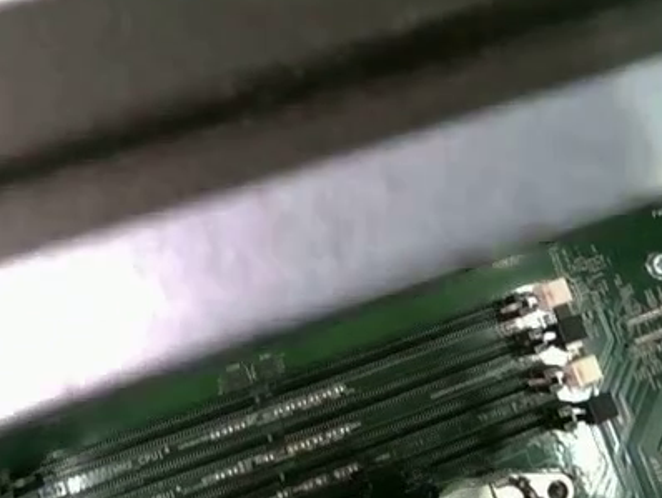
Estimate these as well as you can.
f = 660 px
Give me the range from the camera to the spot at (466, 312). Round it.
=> 7 in.
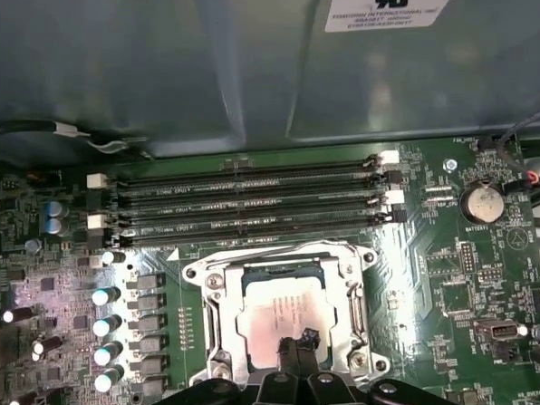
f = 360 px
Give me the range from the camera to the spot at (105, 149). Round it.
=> 7 in.
